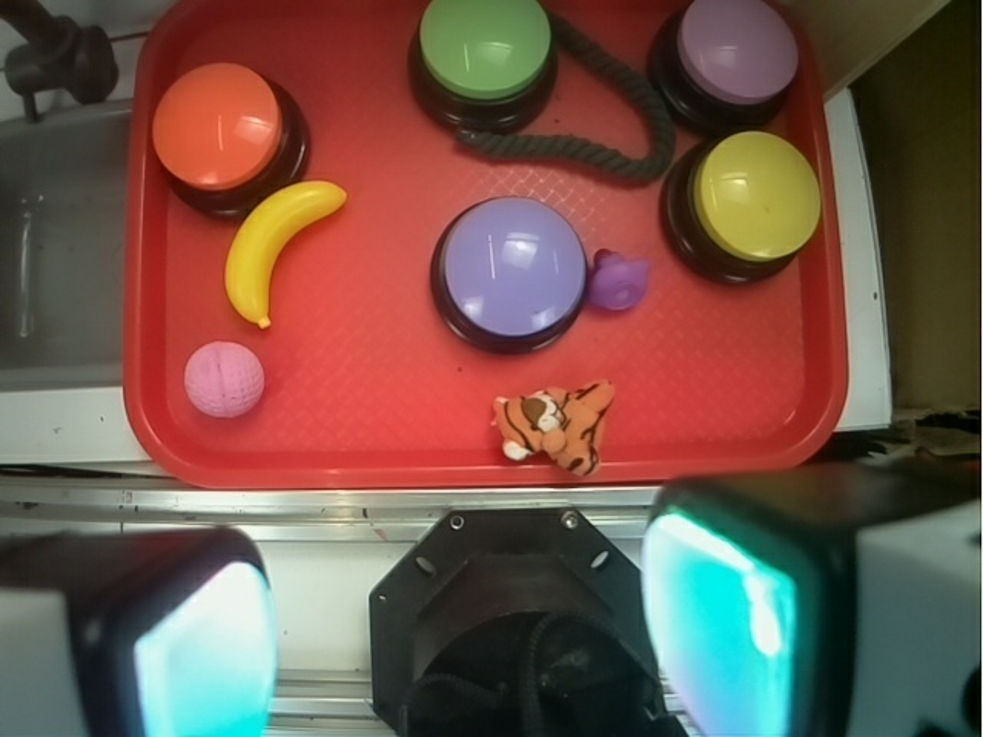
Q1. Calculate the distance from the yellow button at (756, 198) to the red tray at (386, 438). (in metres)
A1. about 0.249 metres

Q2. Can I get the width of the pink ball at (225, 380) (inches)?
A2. about 1.5 inches

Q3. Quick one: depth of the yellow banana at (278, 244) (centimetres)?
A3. about 28.0 centimetres

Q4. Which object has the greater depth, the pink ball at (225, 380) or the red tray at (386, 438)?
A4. the red tray

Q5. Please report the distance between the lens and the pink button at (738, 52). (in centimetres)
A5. about 27.9 centimetres

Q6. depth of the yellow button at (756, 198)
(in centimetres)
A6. about 27.5 centimetres

